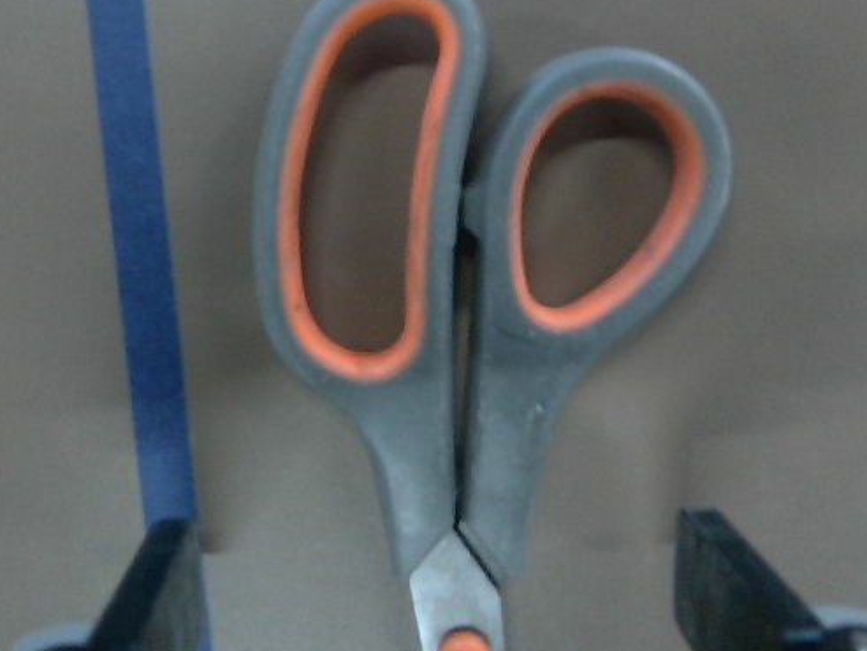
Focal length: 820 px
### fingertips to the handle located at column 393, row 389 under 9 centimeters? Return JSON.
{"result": true}

